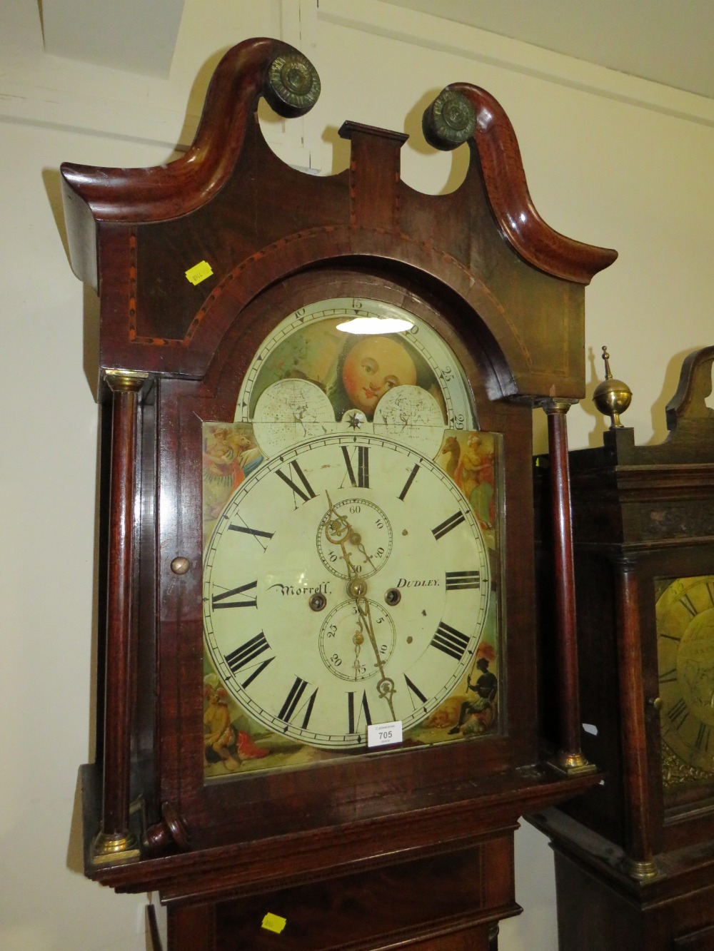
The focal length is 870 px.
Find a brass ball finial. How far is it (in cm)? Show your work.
Pixel: (611, 394)
Edge pixels: (605, 346), (617, 428)
Span in pixels = √((617 − 605)² + (428 − 346)²) = 83 px
True span ≈ 10.4 cm
Distance from the camera = focal length × true span / span in pixels = 870 × 10.4 / 83 = 109.0 cm
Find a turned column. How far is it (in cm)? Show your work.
Pixel: (119, 621)
Edge pixels: (116, 861), (127, 370)
Span in pixels = √((127 − 116)² + (861 − 370)²) = 491 px
True span ≈ 46.2 cm
Distance from the camera = focal length × true span / span in pixels = 870 × 46.2 / 491 = 81.9 cm
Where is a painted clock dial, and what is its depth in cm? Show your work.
Pixel: (348, 545)
Edge pixels: (333, 754), (367, 302)
Span in pixels = √((367 − 333)² + (754 − 302)²) = 453 px
True span ≈ 48.8 cm
Distance from the camera = focal length × true span / span in pixels = 870 × 48.8 / 453 = 93.7 cm
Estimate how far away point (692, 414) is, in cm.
115.3
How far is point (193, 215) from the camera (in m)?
0.859
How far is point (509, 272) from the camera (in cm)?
98.8
